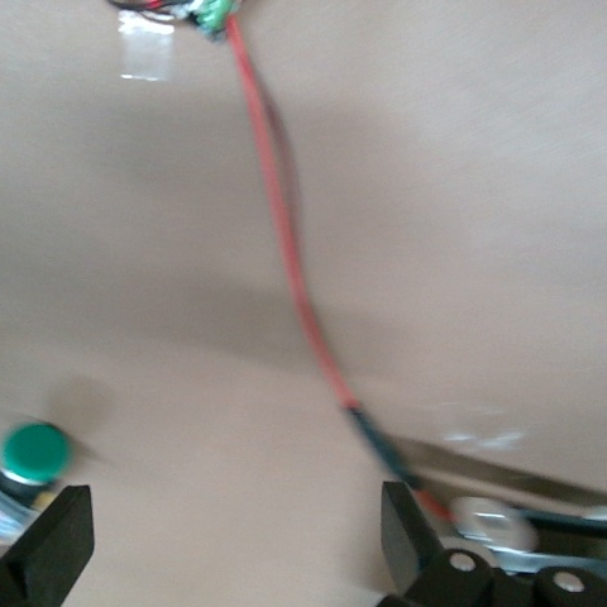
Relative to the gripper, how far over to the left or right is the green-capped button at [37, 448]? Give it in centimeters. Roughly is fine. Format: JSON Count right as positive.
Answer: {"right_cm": -13}
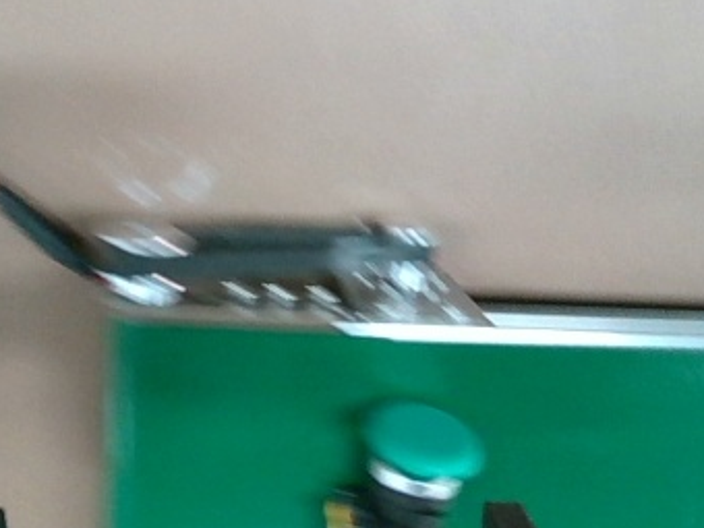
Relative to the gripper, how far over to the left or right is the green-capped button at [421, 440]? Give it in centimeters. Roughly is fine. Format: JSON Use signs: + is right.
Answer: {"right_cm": 5}
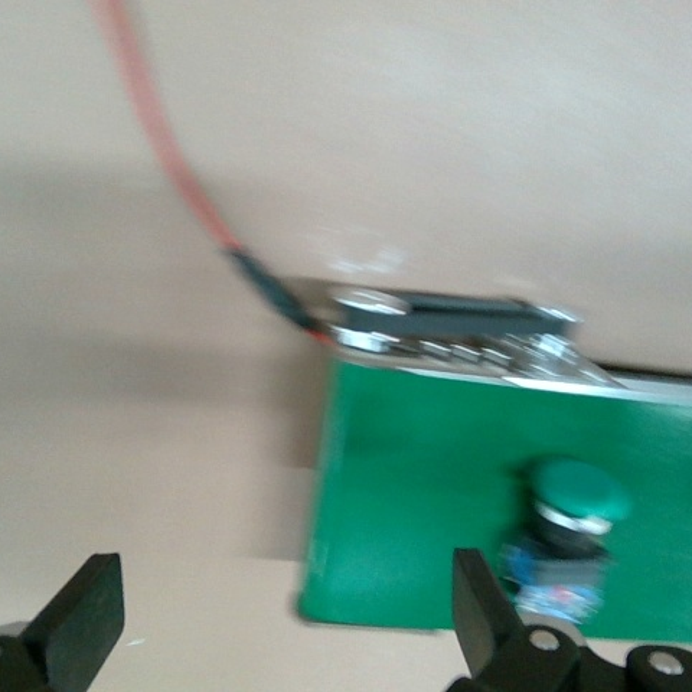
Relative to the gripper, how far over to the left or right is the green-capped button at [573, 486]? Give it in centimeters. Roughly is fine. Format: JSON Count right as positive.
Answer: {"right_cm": 13}
